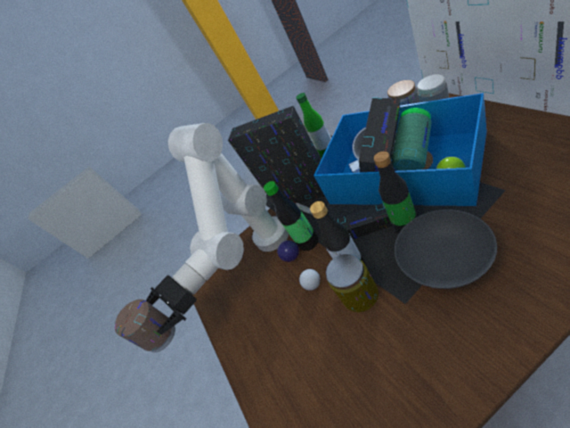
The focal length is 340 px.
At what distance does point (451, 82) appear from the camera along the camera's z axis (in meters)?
1.122

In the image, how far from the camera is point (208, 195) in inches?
29.67

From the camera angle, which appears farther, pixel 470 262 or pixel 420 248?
pixel 420 248

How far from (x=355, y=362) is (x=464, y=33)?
3.065 feet

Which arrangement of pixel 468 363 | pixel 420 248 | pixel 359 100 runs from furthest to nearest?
pixel 359 100
pixel 420 248
pixel 468 363

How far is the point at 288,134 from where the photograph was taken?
872 mm

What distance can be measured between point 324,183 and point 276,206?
181mm

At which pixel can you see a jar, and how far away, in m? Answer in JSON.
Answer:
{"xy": [352, 283], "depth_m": 0.664}

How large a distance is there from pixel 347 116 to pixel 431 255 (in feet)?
1.667

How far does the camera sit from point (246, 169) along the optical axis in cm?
259.1

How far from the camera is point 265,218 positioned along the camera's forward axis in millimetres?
939

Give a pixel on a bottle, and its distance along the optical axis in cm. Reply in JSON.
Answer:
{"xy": [394, 193], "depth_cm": 71.9}

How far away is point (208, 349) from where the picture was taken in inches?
65.73

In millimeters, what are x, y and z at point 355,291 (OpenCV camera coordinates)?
(141, 154, 676)

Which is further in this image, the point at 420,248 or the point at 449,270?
the point at 420,248

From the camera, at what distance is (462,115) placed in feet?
2.927

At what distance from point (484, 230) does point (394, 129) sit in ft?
1.028

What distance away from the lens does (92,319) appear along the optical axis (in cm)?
226.7

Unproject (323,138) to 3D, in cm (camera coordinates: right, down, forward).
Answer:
(12.5, -24.3, 109.2)

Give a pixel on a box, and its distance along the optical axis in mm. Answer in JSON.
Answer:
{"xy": [378, 132], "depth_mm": 844}
